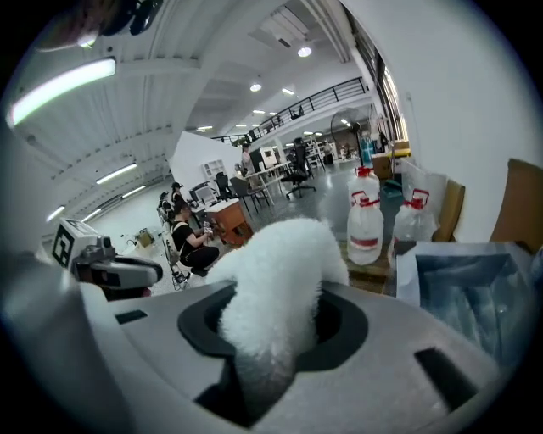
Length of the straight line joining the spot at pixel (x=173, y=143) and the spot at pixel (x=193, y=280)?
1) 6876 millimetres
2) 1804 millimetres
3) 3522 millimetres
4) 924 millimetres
3)

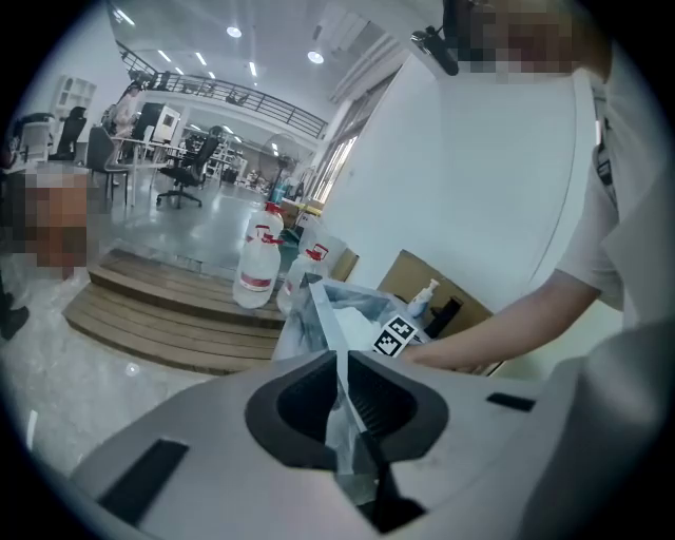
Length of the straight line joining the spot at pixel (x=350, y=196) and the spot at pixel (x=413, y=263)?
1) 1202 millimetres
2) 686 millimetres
1)

